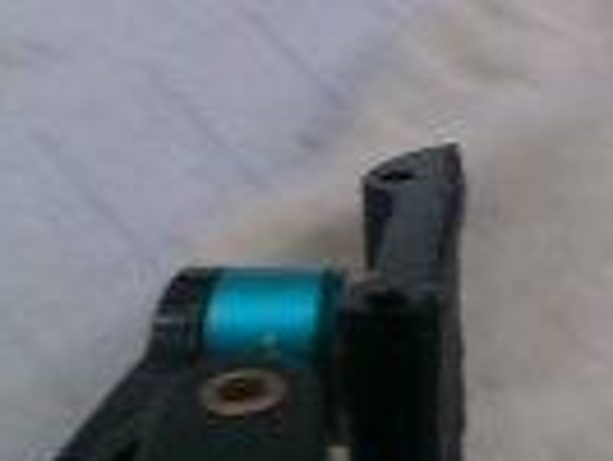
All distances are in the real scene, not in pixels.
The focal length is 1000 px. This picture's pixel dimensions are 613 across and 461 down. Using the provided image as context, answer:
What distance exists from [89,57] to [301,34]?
0.034 meters

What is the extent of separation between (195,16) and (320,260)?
0.166 ft

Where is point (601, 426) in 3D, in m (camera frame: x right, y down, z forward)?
(0.043, 0.028, 0.141)

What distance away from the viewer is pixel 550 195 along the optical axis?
159mm

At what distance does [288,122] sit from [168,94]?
0.75 inches

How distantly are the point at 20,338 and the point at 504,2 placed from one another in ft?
0.322

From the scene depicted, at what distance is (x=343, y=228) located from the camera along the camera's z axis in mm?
150

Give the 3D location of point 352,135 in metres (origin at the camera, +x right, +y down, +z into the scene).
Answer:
(0.008, -0.015, 0.161)

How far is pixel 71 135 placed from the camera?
0.158 metres

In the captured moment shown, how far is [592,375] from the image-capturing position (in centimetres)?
14.4

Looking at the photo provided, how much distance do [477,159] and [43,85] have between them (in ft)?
0.224

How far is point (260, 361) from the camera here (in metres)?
0.078

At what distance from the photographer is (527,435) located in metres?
0.140

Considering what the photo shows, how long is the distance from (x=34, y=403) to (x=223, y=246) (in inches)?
1.28

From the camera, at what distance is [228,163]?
157 millimetres

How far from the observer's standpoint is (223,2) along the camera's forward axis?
17.3 cm

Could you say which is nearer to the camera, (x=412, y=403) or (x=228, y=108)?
(x=412, y=403)

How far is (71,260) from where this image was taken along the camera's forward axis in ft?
0.486

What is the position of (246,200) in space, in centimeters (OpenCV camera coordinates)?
(-0.8, -0.5, 15.5)
